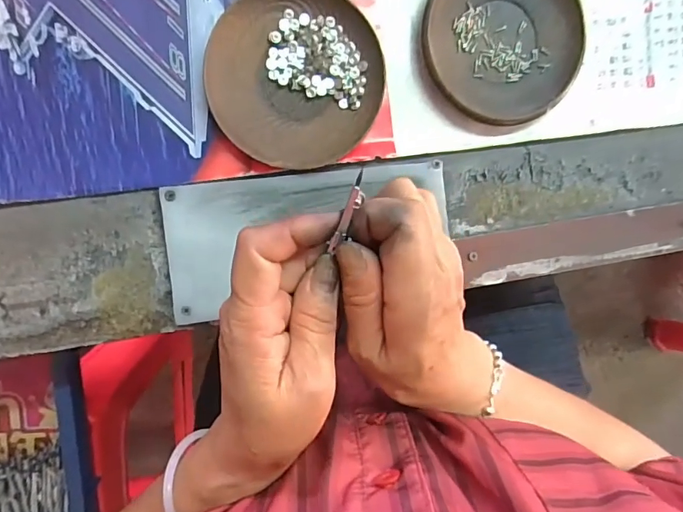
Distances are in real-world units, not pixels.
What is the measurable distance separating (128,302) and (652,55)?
0.426 metres

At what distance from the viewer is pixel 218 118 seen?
0.297 m

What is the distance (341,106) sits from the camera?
1.038ft

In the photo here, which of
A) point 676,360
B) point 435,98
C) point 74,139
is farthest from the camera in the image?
point 676,360

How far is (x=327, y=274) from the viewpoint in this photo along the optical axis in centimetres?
21.3

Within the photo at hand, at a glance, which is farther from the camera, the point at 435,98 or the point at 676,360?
the point at 676,360

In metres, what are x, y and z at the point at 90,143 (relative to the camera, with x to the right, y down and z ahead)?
(-0.167, -0.074, 0.298)

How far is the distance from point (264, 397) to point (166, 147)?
194 millimetres

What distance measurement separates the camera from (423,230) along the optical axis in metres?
0.201

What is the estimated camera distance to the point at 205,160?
1.020 ft

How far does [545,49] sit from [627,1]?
8.1 centimetres

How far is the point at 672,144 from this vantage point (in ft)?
1.221

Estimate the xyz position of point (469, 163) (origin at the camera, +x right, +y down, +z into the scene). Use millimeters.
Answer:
(93, -67, 343)

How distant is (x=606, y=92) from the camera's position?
356mm

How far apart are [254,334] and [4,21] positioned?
0.270 m

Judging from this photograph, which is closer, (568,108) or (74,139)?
(74,139)

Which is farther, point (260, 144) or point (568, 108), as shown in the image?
point (568, 108)

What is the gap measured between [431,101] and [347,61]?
0.223 feet

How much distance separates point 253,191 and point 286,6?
122mm

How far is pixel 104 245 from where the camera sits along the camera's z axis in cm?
30.5

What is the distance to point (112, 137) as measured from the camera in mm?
300

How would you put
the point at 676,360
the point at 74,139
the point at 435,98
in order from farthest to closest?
the point at 676,360, the point at 435,98, the point at 74,139

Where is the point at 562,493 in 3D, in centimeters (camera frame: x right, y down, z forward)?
(9.0, 9.8, 19.1)
